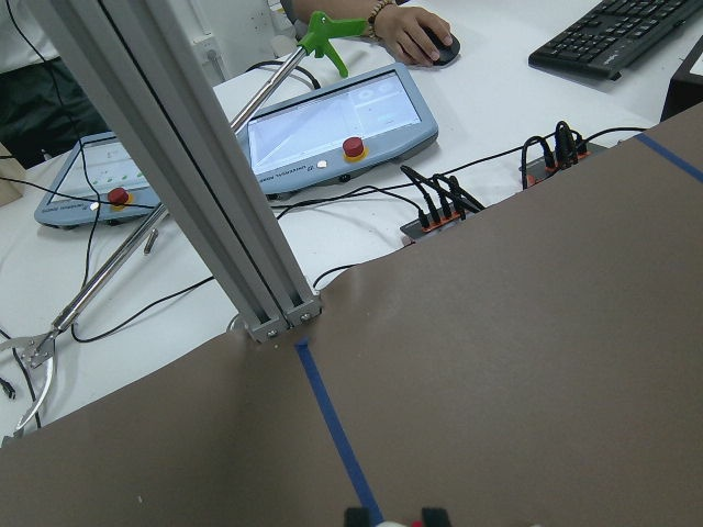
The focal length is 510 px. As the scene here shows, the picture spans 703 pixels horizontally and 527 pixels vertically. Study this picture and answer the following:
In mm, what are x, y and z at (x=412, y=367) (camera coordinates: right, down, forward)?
(49, 86, 413)

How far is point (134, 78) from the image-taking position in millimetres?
277

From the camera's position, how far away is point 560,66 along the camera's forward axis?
777 mm

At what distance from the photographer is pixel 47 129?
1177 mm

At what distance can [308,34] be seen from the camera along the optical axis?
0.853 metres

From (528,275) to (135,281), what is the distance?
0.532m

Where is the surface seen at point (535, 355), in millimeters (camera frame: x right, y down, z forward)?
(143, 73, 395)

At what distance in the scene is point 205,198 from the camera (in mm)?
339

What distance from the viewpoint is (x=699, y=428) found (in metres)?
0.336

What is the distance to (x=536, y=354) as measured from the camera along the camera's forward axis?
39.6 cm

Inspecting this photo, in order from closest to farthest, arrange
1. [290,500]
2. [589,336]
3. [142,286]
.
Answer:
[290,500] < [589,336] < [142,286]

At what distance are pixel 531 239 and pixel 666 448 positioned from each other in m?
0.201

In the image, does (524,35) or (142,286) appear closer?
(142,286)

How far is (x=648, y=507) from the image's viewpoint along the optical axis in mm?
314

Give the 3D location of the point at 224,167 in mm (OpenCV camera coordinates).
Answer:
(-84, -62, 333)

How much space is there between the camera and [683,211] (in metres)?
0.449

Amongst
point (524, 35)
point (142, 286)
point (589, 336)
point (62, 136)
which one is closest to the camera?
point (589, 336)

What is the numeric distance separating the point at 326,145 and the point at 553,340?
1.542ft

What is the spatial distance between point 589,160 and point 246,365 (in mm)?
391

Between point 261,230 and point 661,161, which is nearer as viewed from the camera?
point 261,230

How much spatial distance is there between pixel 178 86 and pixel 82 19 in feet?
0.182

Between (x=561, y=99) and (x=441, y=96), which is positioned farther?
(x=441, y=96)

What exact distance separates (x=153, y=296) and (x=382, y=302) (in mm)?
372
